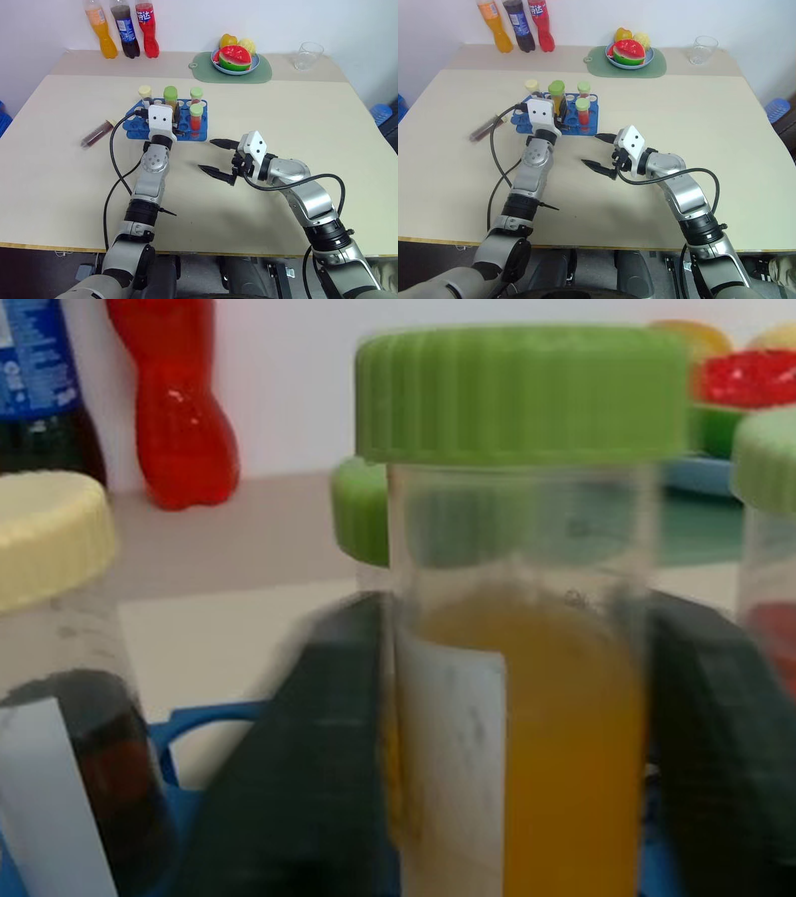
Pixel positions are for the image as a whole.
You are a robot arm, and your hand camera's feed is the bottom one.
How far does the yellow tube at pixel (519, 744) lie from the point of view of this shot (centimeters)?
It's about 8.5 cm away.

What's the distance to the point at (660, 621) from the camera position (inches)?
I'd say 3.7 in.

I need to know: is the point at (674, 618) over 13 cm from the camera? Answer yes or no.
no

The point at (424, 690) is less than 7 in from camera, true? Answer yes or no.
yes

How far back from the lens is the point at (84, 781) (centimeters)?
It's about 13.7 cm away.

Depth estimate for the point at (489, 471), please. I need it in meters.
Maybe 0.078 m.

